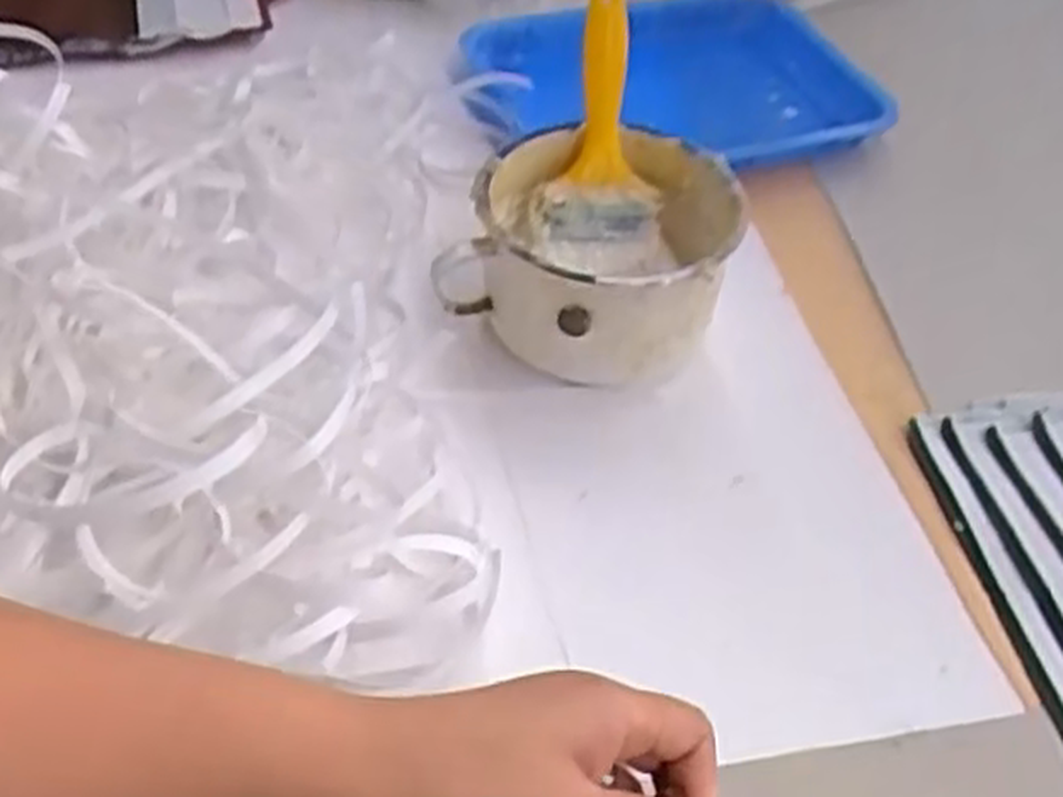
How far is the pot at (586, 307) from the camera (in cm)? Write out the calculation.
Opposite edges: (471, 193), (719, 293)
Real span ≈ 15.4 cm
Span in pixels = √((719 − 471)² + (293 − 193)²) = 267 px
Focal length ≈ 1120 px
Depth = focal length × real span / span in pixels = 1120 × 15.4 / 267 = 64.6 cm
